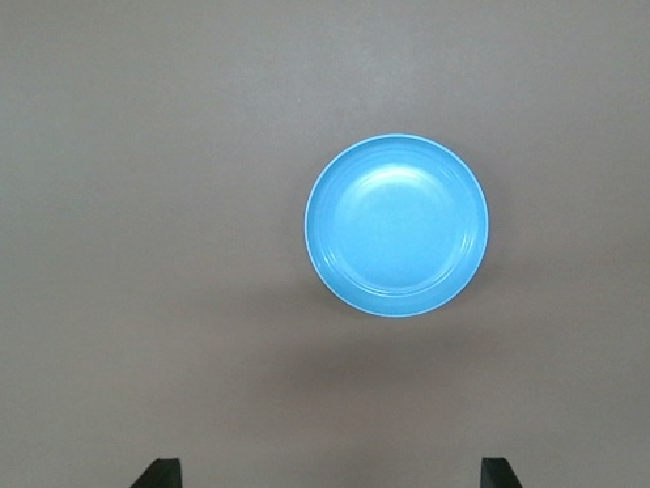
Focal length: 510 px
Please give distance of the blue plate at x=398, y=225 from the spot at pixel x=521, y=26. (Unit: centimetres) 24.2 centimeters.
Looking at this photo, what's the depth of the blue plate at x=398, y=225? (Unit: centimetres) 56.1 centimeters.
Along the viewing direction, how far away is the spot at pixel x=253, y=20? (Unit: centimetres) 55.0 centimeters.
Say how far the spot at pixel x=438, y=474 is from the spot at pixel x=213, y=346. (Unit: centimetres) 32.0 centimeters.
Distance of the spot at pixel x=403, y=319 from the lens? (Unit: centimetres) 58.2 centimeters.
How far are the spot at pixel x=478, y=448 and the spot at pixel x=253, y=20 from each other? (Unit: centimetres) 55.3 centimeters.
